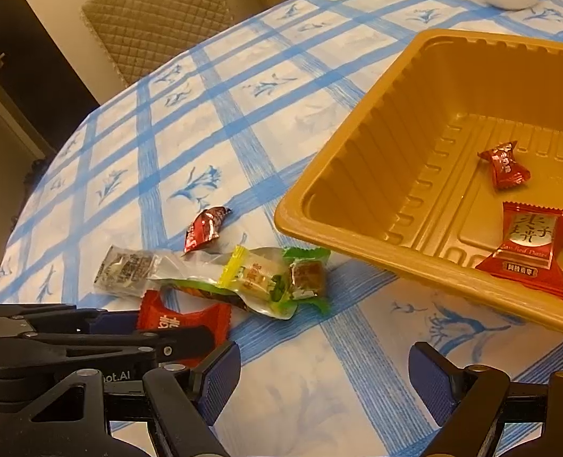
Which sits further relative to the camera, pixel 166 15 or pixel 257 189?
pixel 166 15

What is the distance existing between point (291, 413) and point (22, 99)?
3392mm

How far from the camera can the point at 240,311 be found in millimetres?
256

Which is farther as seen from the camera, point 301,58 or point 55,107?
point 55,107

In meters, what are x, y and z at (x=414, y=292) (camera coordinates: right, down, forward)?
(0.075, 0.036, 0.215)

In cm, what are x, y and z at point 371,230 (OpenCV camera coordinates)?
(5.5, 0.1, 23.8)

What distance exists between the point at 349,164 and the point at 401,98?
0.070 metres

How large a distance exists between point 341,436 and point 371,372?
3.8 cm

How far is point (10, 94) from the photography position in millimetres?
2528

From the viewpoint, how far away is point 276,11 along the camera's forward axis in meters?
0.641

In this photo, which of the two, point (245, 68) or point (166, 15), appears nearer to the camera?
point (245, 68)

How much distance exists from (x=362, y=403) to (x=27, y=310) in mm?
207

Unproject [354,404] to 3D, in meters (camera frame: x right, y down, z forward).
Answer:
(0.036, 0.091, 0.189)

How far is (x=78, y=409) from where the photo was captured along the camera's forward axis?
0.077 meters

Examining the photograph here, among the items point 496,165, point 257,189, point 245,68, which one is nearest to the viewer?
point 496,165

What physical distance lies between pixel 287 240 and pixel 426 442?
0.537 ft

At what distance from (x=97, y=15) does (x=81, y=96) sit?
1991 mm

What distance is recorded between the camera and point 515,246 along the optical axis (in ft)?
0.558

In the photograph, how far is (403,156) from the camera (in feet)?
0.831

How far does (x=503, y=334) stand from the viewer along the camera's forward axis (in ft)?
0.584

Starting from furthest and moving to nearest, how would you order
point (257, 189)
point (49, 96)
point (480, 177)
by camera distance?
point (49, 96), point (257, 189), point (480, 177)

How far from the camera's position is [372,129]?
233mm

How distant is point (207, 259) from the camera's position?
274 mm
